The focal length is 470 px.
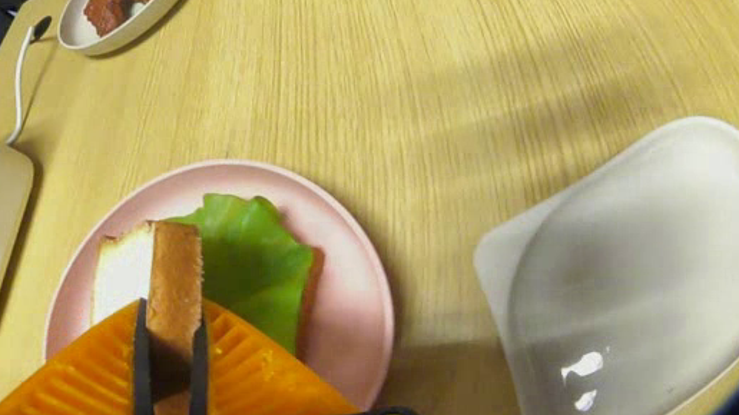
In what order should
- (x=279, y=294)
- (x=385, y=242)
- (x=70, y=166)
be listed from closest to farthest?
(x=279, y=294)
(x=385, y=242)
(x=70, y=166)

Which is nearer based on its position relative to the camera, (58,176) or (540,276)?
(540,276)

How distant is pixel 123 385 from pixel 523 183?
0.593 ft

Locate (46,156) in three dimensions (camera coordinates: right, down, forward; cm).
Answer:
(-29.3, -4.6, 35.6)

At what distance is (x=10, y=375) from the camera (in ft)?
0.882

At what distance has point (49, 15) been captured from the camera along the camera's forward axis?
49.0 centimetres

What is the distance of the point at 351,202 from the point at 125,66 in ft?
0.889

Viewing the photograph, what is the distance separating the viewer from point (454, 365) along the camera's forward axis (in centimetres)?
19.3

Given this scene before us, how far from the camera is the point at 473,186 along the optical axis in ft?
0.720

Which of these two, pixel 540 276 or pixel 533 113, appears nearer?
pixel 540 276

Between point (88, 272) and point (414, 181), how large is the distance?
0.197m

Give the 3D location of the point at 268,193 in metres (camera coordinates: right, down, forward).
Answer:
(-0.050, -0.008, 0.231)

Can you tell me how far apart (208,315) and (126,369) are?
0.125ft

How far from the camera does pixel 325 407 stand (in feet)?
0.328

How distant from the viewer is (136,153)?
310 mm

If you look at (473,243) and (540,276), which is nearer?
(540,276)

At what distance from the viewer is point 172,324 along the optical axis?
0.125 metres

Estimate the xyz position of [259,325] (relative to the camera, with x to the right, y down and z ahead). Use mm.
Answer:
(-43, 60, 199)

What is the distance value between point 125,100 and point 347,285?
0.881 feet

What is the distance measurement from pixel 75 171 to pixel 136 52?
0.452 ft

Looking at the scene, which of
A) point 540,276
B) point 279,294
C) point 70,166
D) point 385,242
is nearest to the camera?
point 540,276

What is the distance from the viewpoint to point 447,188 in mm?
224

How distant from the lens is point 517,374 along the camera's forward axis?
169 millimetres
